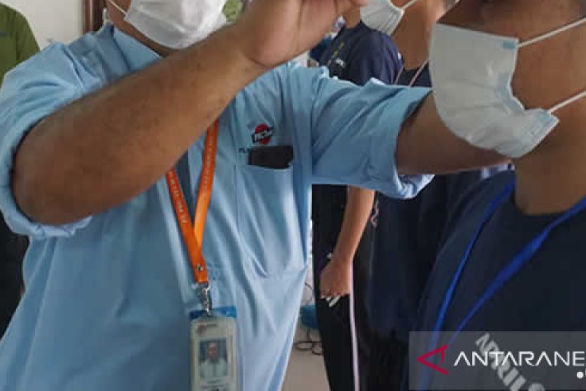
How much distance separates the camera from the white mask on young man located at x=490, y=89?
88.8 centimeters
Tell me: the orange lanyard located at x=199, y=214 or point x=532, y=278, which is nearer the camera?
Point x=532, y=278
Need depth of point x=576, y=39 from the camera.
85.6 centimeters
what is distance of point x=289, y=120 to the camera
105.2 centimeters
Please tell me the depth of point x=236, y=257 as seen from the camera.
98.2 centimeters
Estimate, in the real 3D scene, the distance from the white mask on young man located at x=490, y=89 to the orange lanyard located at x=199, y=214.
30.6 centimeters
